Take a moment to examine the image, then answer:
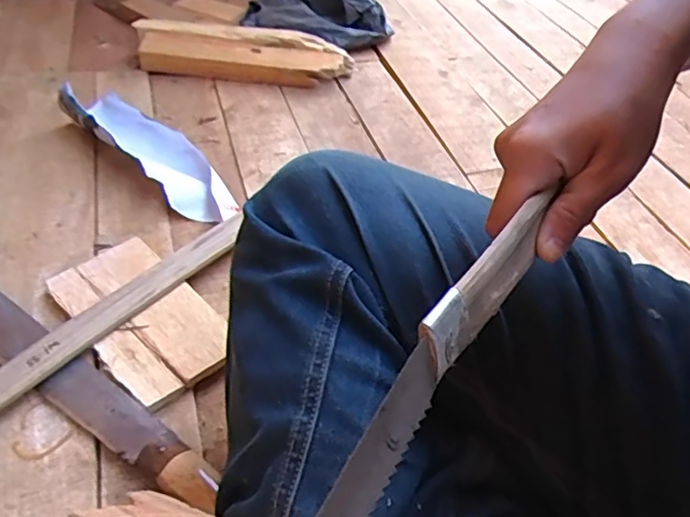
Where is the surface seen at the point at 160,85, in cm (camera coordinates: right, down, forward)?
(-27.1, -25.6, 89.4)

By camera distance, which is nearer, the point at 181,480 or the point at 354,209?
the point at 354,209

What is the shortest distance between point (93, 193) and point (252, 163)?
0.182 meters

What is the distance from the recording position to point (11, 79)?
0.875 meters

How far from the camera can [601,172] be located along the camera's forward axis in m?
0.273

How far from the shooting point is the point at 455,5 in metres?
1.201

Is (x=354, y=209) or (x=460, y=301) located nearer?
(x=460, y=301)

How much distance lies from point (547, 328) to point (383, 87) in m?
0.665

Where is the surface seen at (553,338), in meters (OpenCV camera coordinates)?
(0.117, 0.045, 0.321)

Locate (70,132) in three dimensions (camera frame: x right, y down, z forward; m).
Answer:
(-0.341, -0.158, 0.765)

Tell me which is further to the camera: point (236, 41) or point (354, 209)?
point (236, 41)

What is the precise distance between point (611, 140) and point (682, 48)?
6.7cm

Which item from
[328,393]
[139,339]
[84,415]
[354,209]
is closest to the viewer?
[328,393]

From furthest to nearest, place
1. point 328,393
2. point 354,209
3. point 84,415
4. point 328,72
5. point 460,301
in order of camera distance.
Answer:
point 328,72 > point 84,415 > point 354,209 > point 328,393 > point 460,301

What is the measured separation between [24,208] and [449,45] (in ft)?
2.422

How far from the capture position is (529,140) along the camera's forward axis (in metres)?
0.281

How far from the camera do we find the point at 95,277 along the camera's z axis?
56.3 cm

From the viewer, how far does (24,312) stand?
0.539 m

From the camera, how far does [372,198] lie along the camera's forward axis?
363 mm

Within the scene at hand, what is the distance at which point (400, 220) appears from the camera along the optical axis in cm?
35.3

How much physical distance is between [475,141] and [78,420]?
58.3 centimetres

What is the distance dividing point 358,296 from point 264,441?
0.295ft

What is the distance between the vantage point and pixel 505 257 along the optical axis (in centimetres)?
26.0
